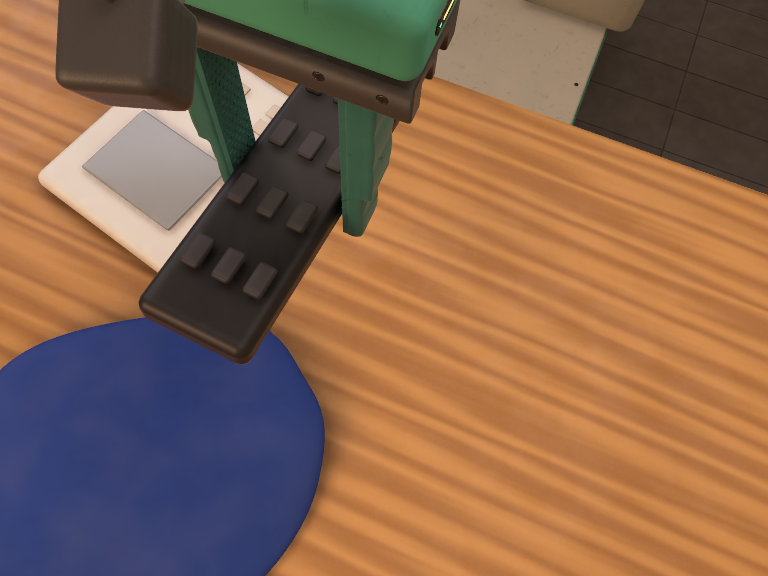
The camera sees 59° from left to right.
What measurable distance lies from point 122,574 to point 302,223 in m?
0.29

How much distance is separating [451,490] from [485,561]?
5.4 cm

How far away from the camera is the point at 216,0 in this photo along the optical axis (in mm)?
220

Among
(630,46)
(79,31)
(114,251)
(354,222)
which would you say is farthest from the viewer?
(630,46)

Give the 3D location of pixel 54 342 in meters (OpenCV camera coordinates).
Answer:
(-0.245, 0.041, 0.502)

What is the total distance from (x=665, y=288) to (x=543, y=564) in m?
0.25

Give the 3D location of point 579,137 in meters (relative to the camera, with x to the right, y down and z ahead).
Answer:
(0.182, -0.140, 0.629)

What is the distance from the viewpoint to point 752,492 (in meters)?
0.51

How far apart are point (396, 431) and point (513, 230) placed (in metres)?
0.20

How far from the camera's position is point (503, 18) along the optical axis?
135.8 cm

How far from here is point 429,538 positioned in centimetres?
49.2

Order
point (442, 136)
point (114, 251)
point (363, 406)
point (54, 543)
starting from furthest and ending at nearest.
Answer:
1. point (442, 136)
2. point (114, 251)
3. point (363, 406)
4. point (54, 543)

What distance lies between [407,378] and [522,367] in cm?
9.3

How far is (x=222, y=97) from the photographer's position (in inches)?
12.16

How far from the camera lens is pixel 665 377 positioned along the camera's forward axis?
0.55m

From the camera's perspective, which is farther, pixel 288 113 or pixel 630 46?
pixel 630 46

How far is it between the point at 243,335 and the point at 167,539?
229mm

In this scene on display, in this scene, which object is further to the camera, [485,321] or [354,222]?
[485,321]

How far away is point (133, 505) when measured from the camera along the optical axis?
1.511 ft

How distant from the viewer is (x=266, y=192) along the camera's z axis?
1.129ft

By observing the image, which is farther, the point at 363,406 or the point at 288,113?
the point at 363,406

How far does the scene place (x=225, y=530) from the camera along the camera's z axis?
469mm

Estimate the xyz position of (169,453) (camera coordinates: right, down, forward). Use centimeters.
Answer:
(-15.0, 11.6, 47.2)
